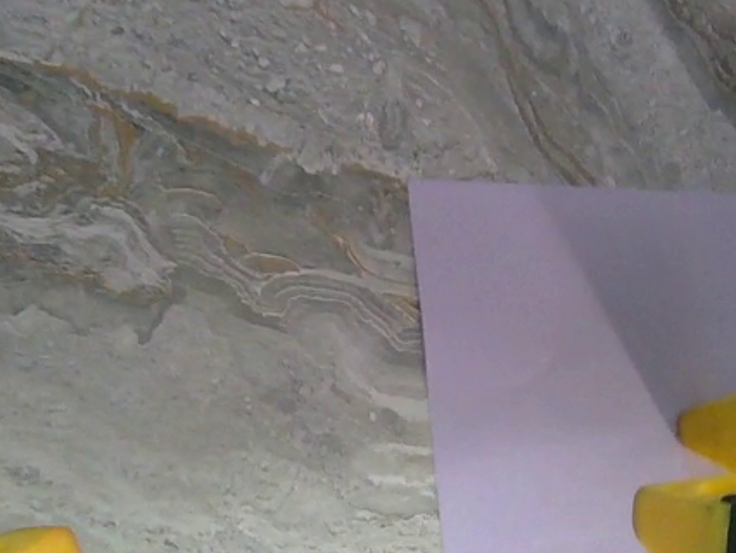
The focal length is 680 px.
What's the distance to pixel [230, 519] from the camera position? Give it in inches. 7.5
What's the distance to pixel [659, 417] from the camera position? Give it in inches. 10.8
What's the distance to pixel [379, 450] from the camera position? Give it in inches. 8.4
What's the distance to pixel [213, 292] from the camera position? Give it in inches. 7.8
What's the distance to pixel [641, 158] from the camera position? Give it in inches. 11.3
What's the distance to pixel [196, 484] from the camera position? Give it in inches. 7.4
